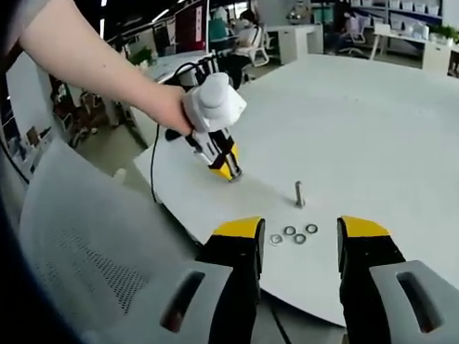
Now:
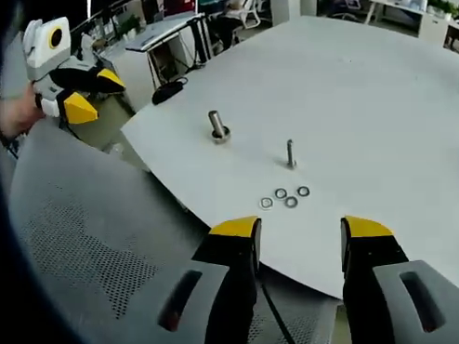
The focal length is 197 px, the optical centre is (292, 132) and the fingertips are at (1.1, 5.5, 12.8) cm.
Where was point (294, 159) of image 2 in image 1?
[302, 198]
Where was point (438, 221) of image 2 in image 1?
[444, 248]
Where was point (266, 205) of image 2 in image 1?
[275, 242]
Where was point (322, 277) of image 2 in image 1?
[329, 308]
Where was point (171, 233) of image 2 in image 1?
[181, 260]
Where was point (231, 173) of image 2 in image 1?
[242, 210]
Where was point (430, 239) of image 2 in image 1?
[440, 263]
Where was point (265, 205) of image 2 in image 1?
[274, 241]
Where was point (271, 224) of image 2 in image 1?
[280, 259]
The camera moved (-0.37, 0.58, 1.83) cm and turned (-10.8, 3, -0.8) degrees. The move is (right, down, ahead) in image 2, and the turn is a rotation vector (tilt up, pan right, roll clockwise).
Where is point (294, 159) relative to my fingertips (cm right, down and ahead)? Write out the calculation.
In image 1: (302, 198)
Lens distortion: small
Corrected for the turn = (302, 198) rotated by (10.8, -3, 0.8) degrees = (291, 159)
Parallax in x = 291 - 294 = -3 px, too small to triangulate
Depth by eye ~ 30.7 cm
Right of the camera = (x - centre x) * depth / focal length = (294 - 292) * 30.7 / 197 = 0.3 cm
Down from the camera = (y - centre y) * depth / focal length = (159 - 132) * 30.7 / 197 = 4.2 cm
Offset = (right, down, depth) - fingertips = (0.3, 4.2, 30.7) - (1.1, 5.5, 12.8) = (-0.8, -1.3, 17.9) cm
Between the fingers? no
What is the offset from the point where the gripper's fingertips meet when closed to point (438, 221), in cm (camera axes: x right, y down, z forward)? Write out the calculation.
In image 1: (444, 248)
Lens distortion: too large to triangulate
Depth by eye ~ 22.3 cm
Right of the camera ~ 22.8 cm
Down from the camera ~ 14.0 cm
Offset = (right, down, depth) - fingertips = (22.8, 14.0, 22.3) - (1.1, 5.5, 12.8) = (21.7, 8.5, 9.5) cm
Between the fingers? no
